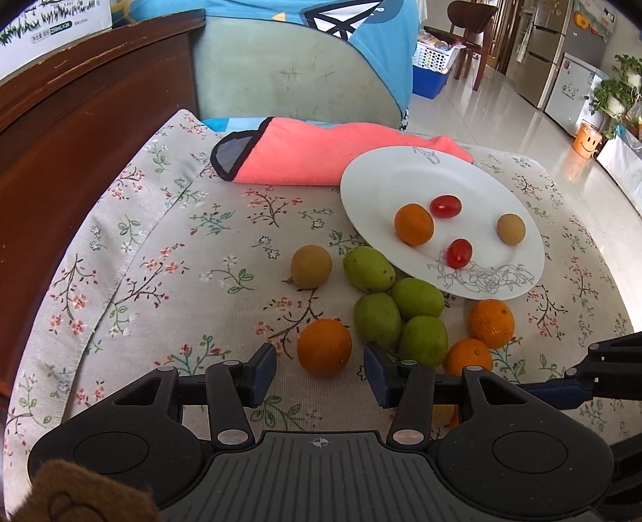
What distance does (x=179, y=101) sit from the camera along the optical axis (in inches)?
12.45

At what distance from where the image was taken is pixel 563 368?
172 mm

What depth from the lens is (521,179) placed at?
0.343 meters

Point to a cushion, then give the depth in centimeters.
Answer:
[289,76], 35.1 centimeters

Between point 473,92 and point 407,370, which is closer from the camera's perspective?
point 407,370

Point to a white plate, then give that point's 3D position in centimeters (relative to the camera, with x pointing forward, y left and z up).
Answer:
(401, 180), at (28.1, -7.9, 9.7)

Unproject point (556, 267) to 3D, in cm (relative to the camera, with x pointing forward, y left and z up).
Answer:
(23.9, -24.2, 1.1)

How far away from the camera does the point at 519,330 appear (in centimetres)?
19.0

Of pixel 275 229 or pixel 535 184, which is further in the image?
pixel 535 184

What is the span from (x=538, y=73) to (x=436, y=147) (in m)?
3.144

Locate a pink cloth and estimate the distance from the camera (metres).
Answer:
(321,157), 0.274 metres

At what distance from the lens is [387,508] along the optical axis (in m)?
0.040

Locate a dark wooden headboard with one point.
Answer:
(60,133)

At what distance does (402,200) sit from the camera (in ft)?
0.858

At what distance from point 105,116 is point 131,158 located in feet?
0.206

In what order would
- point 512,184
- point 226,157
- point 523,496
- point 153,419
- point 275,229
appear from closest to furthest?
point 523,496, point 153,419, point 275,229, point 226,157, point 512,184

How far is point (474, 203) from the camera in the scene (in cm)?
27.4

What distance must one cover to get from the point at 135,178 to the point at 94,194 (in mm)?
44

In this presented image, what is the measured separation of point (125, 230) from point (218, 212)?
0.087 m

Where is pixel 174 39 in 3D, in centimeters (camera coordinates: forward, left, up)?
(24.8, 18.2, 29.5)

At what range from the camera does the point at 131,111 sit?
228 millimetres
